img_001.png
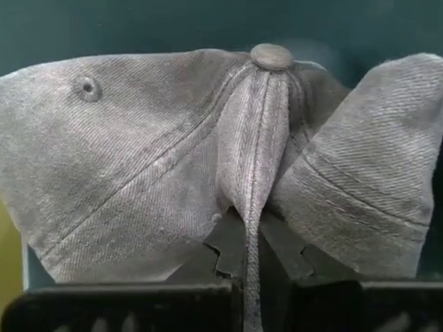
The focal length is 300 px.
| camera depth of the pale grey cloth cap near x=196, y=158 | 4.5 inches |
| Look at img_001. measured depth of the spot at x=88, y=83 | 4.2 inches |
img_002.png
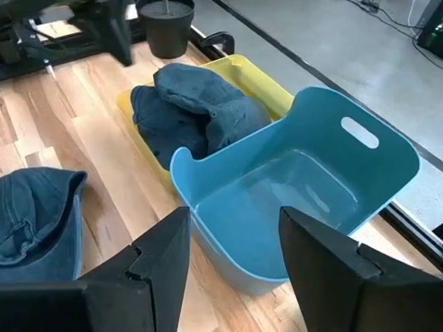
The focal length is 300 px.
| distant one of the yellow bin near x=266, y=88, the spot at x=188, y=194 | the yellow bin near x=266, y=88 |
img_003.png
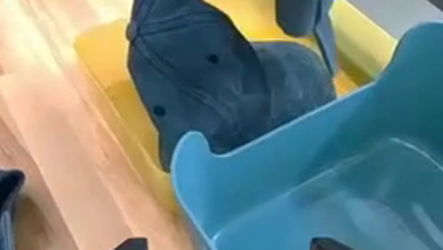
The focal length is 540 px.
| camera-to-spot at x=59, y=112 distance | 20.3 inches |
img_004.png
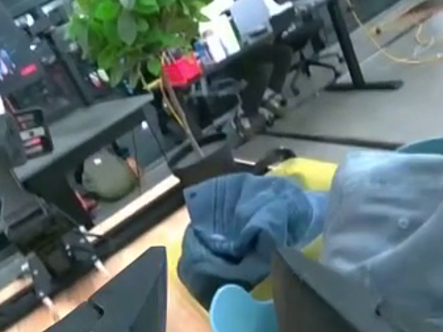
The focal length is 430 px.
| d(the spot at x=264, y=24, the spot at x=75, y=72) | 64.0 inches |
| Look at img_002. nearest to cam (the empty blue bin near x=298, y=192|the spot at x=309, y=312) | the spot at x=309, y=312 |
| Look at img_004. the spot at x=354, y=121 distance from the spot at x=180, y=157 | 100.7 inches |
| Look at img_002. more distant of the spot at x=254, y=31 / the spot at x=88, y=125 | the spot at x=254, y=31 |
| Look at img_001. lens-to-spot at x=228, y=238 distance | 3.1 inches |
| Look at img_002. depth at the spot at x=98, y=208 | 16.5 inches |
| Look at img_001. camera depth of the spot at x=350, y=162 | 3.7 inches |
